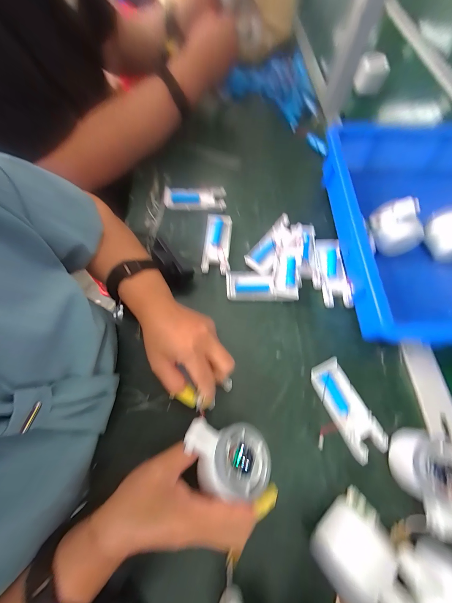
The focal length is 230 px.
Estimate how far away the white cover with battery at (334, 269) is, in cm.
36.4
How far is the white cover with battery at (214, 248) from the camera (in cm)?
37.7
